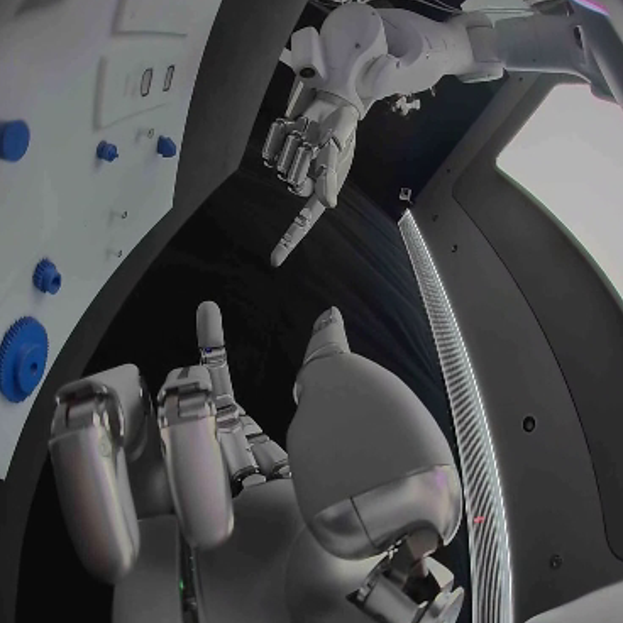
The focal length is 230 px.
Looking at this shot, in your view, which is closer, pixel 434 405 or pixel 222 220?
pixel 222 220

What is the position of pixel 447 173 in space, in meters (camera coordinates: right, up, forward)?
(1.828, 1.534, 2.606)

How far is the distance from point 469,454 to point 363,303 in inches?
39.69

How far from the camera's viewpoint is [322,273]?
1221mm

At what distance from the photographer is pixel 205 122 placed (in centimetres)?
32.7

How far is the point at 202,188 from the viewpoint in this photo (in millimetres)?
475

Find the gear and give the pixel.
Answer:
(19, 359)

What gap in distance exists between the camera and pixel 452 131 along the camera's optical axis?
2.53 meters

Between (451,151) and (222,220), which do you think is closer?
(222,220)

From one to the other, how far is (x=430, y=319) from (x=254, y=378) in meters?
1.83

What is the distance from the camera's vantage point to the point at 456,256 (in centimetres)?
196.9

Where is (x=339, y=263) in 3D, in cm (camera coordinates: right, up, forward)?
(17.3, 24.1, 140.6)

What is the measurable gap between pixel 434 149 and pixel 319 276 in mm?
2904

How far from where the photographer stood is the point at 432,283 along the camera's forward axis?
209.1 centimetres

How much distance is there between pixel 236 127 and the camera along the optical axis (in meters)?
0.49

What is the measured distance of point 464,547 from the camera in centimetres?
76.4

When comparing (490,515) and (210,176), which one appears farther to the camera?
(490,515)

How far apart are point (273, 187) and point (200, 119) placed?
1192mm
